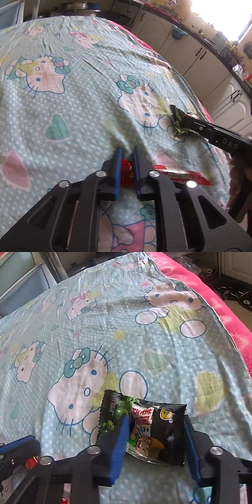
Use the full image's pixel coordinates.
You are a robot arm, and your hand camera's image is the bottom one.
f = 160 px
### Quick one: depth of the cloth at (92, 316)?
9.9 in.

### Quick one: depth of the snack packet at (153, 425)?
4.0 in.

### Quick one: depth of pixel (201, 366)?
5.4 in.

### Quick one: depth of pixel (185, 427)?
3.7 in.

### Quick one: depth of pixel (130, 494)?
4.0 in.

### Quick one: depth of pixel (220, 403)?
4.5 in.

